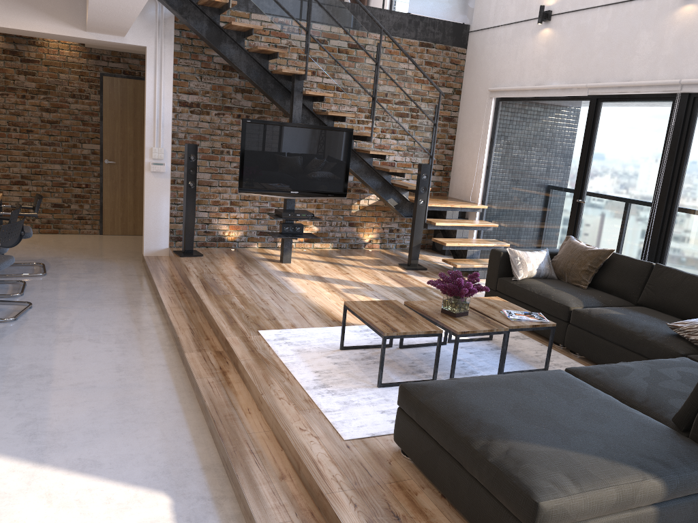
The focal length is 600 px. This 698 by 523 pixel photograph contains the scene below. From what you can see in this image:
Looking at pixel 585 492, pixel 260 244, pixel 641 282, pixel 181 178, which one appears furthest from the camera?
pixel 260 244

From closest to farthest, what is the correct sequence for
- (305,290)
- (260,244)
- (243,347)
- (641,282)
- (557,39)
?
1. (243,347)
2. (641,282)
3. (305,290)
4. (557,39)
5. (260,244)

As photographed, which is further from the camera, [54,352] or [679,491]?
[54,352]

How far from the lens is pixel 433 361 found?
4.14m

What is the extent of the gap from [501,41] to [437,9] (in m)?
0.92

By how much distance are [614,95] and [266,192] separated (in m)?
3.52

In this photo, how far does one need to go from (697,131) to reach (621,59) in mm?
1060

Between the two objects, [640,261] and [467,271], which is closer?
[640,261]

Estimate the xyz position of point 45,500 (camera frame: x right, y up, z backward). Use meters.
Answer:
(-1.33, -1.01, -2.65)

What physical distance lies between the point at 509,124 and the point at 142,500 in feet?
19.6

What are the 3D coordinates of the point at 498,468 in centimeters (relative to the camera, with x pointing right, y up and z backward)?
(55, -73, -221)

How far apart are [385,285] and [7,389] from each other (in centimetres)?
352

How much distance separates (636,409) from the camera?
9.41ft

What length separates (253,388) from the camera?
3.55 m

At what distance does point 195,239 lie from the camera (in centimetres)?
704

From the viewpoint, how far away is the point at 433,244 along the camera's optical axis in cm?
826

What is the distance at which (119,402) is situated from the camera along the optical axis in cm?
359

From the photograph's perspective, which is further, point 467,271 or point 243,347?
point 467,271

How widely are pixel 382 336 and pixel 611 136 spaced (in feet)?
12.0

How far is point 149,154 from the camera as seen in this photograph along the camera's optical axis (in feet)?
21.7

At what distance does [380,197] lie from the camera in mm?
7343

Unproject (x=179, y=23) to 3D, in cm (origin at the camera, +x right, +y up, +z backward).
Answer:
(-180, 263, -642)

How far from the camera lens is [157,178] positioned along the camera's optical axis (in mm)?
6713
